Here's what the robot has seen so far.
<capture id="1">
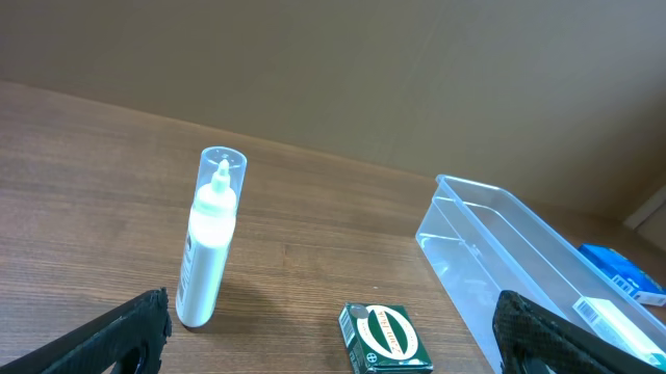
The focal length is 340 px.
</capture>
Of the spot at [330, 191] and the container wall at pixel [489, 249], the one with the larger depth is the spot at [330, 191].
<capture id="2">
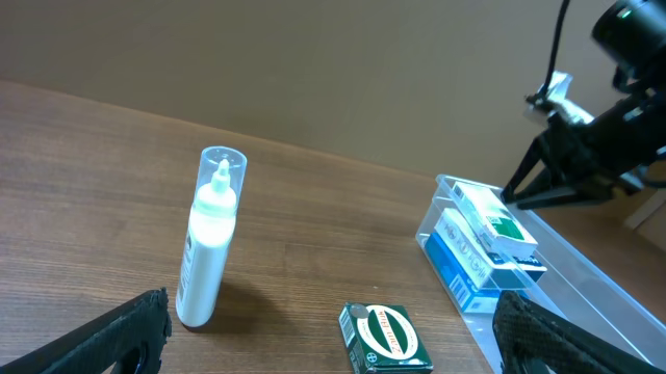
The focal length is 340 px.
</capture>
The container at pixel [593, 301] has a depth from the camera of 35.5 cm.
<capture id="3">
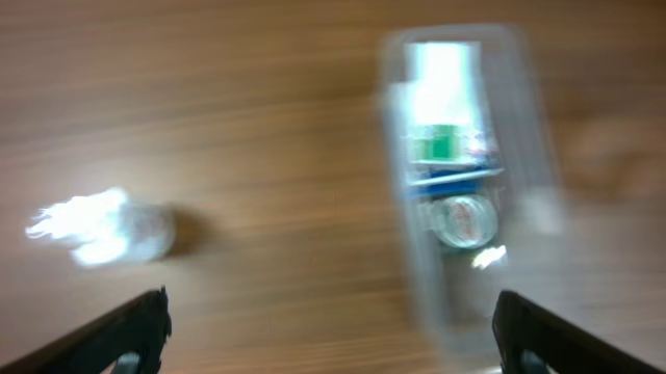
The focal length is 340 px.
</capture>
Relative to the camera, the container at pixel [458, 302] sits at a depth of 37.8 cm.
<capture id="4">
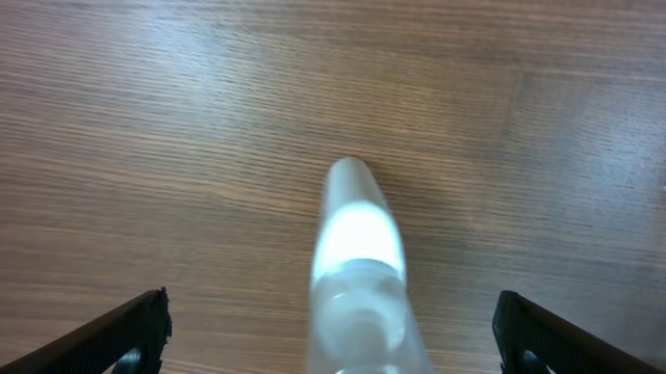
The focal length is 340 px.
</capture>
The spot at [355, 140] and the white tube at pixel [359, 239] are 10.3 cm apart.
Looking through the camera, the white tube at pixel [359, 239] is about 10.2 cm away.
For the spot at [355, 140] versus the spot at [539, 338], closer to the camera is the spot at [539, 338].
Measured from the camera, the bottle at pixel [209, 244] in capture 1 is 21.9 cm away.
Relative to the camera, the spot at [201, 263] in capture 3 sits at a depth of 37.1 cm.
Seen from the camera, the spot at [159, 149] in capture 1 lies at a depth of 46.9 cm.
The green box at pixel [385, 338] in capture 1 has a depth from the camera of 28.1 cm.
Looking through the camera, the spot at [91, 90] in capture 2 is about 51.6 cm away.
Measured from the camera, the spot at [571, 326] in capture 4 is 7.1 cm away.
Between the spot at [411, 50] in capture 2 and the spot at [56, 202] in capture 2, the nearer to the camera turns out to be the spot at [56, 202] in capture 2.
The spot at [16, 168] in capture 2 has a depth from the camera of 34.7 cm.
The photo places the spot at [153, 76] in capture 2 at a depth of 52.1 cm.
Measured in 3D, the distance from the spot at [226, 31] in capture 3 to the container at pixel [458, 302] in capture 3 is 43.1 cm.
